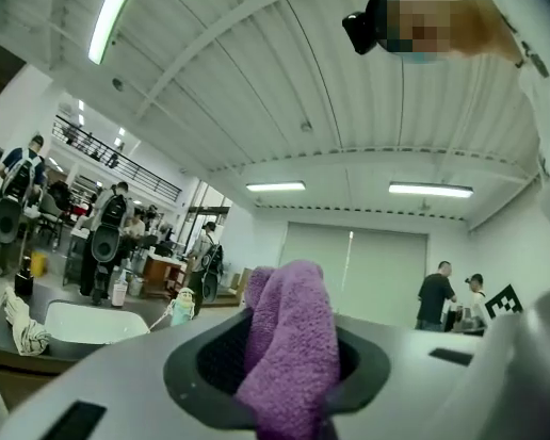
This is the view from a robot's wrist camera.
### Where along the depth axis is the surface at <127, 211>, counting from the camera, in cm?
It's about 166.0cm away.

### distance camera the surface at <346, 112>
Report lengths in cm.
Close to 150.5cm.

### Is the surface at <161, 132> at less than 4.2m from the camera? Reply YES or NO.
YES

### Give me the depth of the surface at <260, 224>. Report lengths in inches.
Estimated at 185.9in.

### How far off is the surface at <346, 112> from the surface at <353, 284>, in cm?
roughly 327.1cm

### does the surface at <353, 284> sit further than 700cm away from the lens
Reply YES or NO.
NO

